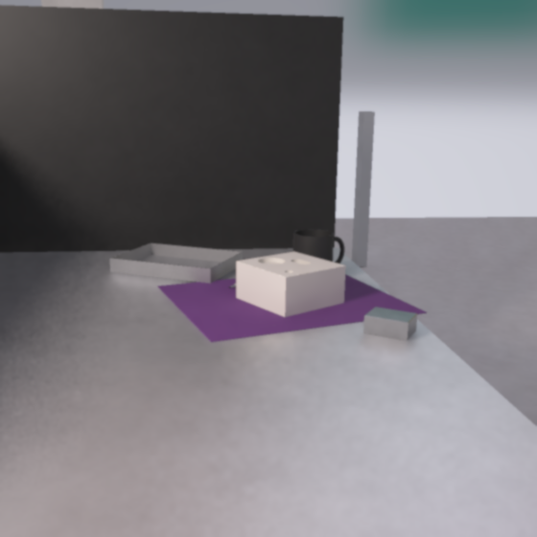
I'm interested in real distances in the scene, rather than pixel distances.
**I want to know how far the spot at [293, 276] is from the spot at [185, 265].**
38.7 cm.

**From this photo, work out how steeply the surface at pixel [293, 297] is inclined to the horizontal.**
90 deg.

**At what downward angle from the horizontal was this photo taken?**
14 deg.

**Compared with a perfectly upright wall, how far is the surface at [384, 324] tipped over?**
1 deg.

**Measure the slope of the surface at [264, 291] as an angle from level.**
90 deg.

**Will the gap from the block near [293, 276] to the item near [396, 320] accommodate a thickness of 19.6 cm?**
Nope.

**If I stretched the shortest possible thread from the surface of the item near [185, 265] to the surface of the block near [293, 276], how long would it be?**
10.5 cm.

